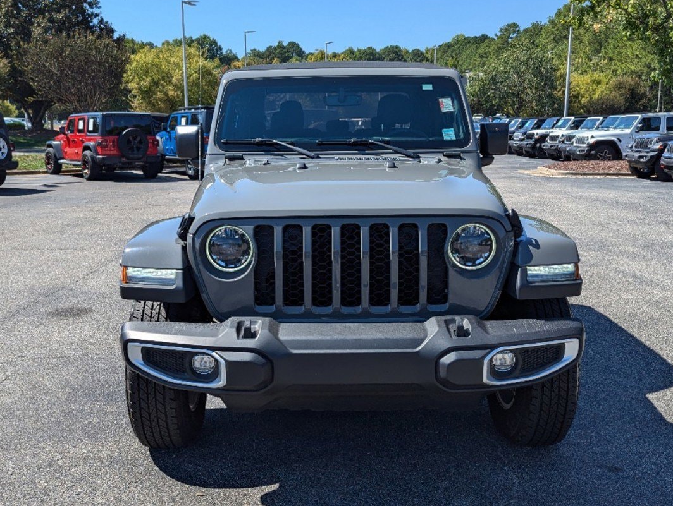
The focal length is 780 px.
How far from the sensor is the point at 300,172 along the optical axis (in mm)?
3893

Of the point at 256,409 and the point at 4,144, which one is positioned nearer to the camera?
the point at 256,409

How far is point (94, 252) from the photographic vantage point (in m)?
9.51

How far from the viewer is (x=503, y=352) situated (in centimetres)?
304

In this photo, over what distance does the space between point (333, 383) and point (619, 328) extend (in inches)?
147

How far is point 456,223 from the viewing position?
3.26 metres

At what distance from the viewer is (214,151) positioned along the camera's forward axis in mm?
4585

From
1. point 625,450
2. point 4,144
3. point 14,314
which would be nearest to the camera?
point 625,450

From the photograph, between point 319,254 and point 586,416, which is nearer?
point 319,254

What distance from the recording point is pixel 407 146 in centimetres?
458

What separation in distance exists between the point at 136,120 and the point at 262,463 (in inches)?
782

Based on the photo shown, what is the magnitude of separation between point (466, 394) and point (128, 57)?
1854 inches

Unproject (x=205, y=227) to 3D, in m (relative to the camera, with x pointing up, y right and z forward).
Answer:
(0.11, -0.56, 3.28)

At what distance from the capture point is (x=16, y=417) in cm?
426

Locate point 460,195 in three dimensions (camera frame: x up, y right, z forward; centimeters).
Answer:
(25, 55, 342)

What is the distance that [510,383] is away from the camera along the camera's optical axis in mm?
3081

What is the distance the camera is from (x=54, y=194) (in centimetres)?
1747

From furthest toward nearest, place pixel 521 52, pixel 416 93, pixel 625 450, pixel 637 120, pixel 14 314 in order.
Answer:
pixel 521 52 > pixel 637 120 > pixel 14 314 > pixel 416 93 > pixel 625 450

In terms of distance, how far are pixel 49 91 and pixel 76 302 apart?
130ft

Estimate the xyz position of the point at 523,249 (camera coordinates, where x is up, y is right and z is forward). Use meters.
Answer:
(0.01, 0.82, 3.43)

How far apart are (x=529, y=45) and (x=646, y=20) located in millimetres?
49917

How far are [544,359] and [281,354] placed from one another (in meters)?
1.08

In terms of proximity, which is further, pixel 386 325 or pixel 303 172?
pixel 303 172
